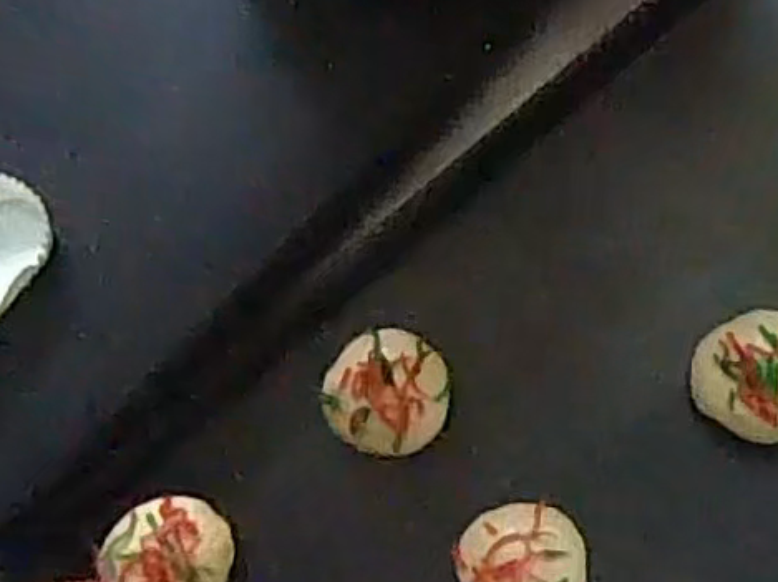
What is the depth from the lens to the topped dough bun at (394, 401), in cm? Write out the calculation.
Opposite edges: (386, 326), (386, 459)
True size across the view ≈ 7.2 cm
Size in pixels = 459 − 326 = 133 px
Focal length ≈ 1010 px
Distance = focal length × true size / size in pixels = 1010 × 7.2 / 133 = 54.7 cm
